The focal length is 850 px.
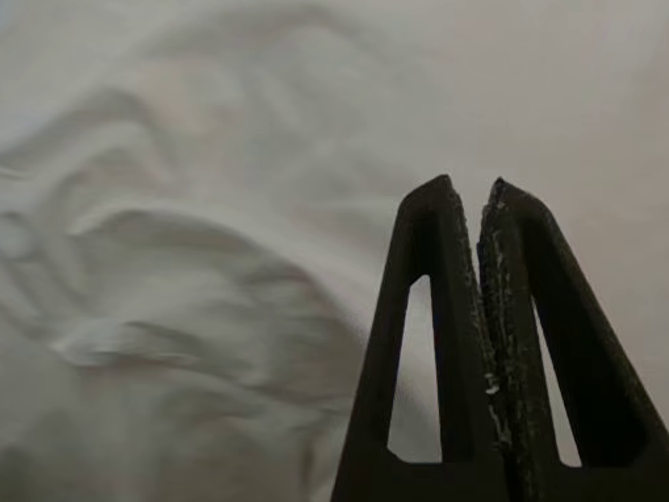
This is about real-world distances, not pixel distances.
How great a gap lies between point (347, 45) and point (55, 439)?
250 millimetres

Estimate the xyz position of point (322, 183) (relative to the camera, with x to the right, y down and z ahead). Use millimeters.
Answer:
(-4, -28, 346)

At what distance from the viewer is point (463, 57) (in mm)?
347

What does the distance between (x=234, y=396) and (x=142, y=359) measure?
0.048 metres

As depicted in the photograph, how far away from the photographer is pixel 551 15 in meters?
0.366

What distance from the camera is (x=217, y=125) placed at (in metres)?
0.368

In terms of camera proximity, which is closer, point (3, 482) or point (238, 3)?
point (238, 3)

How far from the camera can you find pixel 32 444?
17.64 inches

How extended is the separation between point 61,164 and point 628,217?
0.248 metres

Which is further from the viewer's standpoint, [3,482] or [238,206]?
[3,482]

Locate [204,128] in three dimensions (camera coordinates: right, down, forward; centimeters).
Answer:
(-5.5, -5.3, 36.9)

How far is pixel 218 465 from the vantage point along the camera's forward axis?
438mm

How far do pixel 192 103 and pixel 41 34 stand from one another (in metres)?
0.088

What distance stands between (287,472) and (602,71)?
0.250 metres

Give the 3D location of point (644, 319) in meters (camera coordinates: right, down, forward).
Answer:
(0.130, 0.029, 0.346)

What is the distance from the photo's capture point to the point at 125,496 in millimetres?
458

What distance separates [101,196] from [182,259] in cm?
4.4

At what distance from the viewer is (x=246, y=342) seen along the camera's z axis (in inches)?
16.42

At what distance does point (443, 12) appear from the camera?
13.95 inches

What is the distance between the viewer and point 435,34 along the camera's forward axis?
350 mm
